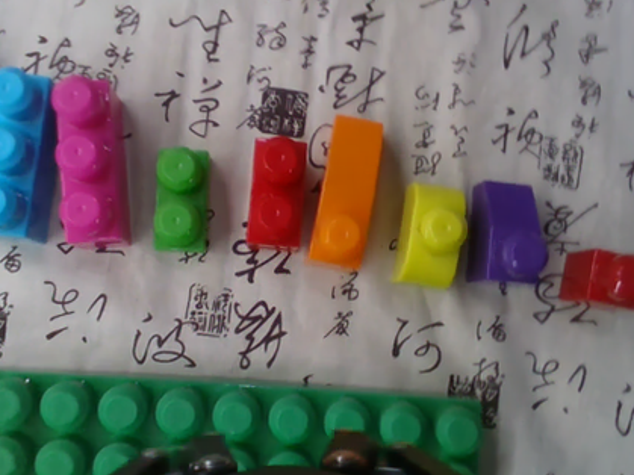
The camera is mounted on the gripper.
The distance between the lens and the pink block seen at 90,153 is 37.5 cm.
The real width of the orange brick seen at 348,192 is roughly 3.0 cm.
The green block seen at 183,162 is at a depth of 39.6 cm.
